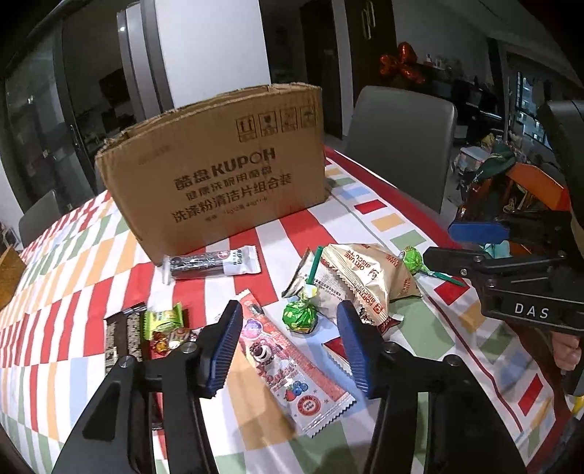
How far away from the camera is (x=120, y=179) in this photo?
155mm

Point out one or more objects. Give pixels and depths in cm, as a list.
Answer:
- open brown cardboard box (219, 175): 20.2 cm
- pink strawberry candy strip (288, 368): 13.7 cm

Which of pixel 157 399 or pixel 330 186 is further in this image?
pixel 330 186

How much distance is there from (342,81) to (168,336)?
110.05 inches

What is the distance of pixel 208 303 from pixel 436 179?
63.0 centimetres

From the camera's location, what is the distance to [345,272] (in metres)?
0.15

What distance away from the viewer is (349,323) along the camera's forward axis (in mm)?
93

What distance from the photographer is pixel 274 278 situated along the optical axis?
0.684 feet

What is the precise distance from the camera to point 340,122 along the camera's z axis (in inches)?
96.91

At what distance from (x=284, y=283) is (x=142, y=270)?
18.2 cm

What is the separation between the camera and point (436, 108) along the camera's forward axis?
432mm

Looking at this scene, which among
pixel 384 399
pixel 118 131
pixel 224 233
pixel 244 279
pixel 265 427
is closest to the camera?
pixel 384 399

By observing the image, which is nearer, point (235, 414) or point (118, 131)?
point (235, 414)

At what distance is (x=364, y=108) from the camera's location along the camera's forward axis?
627 mm

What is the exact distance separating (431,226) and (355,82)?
2430 mm

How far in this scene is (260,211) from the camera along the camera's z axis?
0.25 metres

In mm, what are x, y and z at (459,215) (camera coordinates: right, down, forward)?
(308, -59, 318)

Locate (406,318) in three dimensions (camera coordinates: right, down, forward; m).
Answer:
(0.096, 0.058, 0.161)
